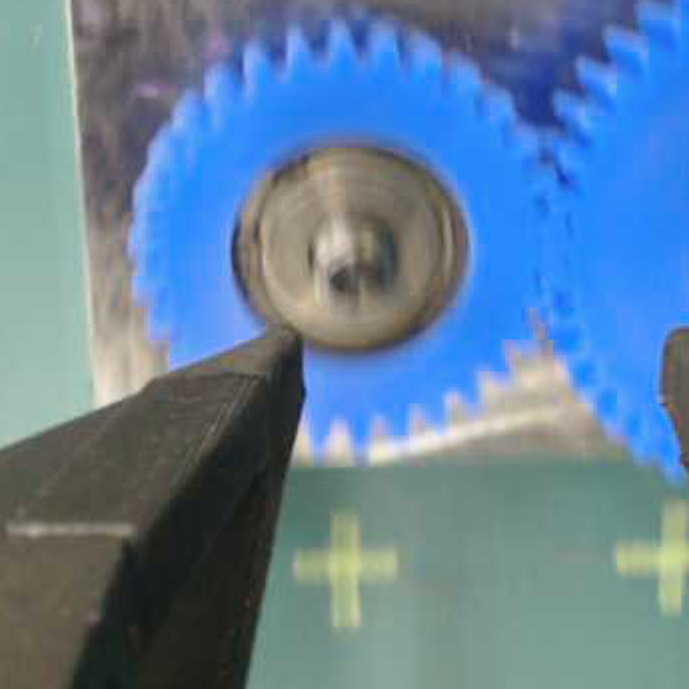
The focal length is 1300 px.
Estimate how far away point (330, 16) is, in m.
0.215
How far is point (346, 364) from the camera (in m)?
0.200
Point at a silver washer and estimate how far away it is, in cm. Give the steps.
Pixel: (352, 246)
Endpoints: (254, 191), (449, 301)
Apparent span = sqrt((449 - 254)**2 + (301 - 191)**2) = 224 px
True span ~ 3.3 cm
Depth = focal length * true span / apparent span = 1300 * 3.3 / 224 = 19.2 cm
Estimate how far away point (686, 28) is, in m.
0.184
